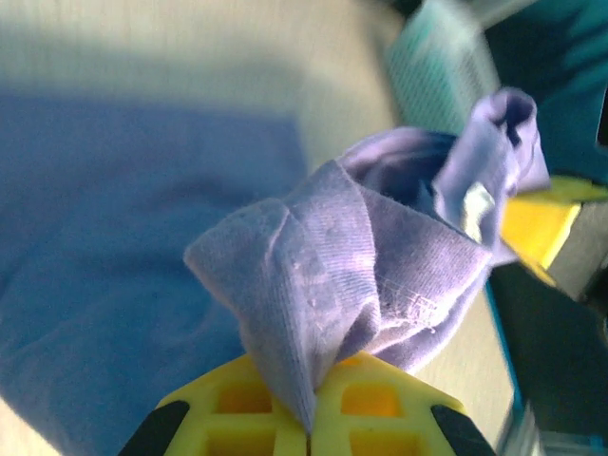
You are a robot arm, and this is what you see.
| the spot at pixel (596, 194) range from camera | 192 mm |
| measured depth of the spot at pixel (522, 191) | 200 mm |
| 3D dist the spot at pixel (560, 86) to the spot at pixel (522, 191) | 568 mm |
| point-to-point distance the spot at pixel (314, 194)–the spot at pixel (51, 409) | 151 mm |
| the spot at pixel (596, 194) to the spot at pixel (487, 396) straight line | 463 mm |
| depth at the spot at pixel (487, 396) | 547 mm |
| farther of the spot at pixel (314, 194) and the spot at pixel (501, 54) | The spot at pixel (501, 54) |
